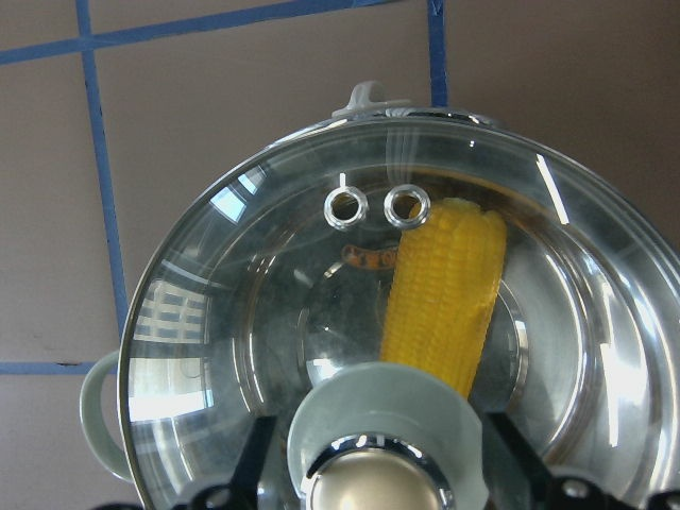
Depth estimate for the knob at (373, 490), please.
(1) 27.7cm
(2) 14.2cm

2

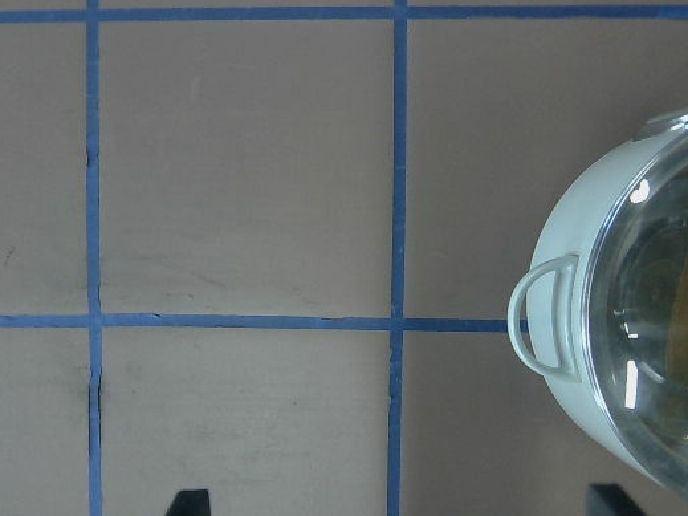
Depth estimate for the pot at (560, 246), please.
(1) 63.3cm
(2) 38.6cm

2

